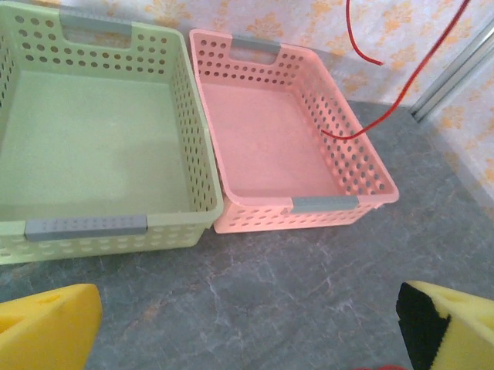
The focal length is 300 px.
Tell me if the green basket at (109, 169) is further right than the fingers.
Options: No | Yes
No

What lateral offset do the fingertips have to make up to be aligned with the pink basket at (290, 177)?
Options: 2.3in to the right | 2.3in to the left
2.3in to the right

How far must I push the gripper forward so the fingertips line up with the green basket at (109, 169)?
Options: 9.6in | 5.3in
9.6in

Range to the pink basket at (290, 177)?
Options: 16.5in | 26.3in | 6.6in | 10.4in
16.5in

